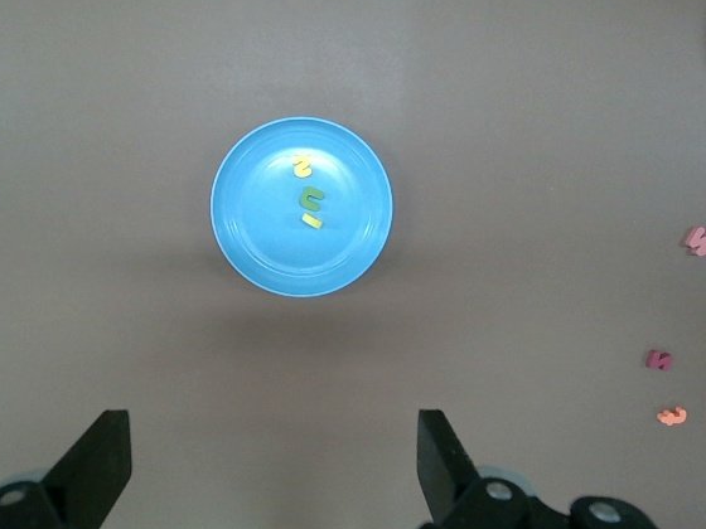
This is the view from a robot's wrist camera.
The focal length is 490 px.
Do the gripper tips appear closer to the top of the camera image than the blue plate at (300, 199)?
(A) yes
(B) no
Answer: (B) no
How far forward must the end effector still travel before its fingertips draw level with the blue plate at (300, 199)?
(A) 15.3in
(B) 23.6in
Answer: (A) 15.3in
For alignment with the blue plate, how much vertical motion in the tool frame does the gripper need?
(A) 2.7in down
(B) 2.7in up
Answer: (B) 2.7in up
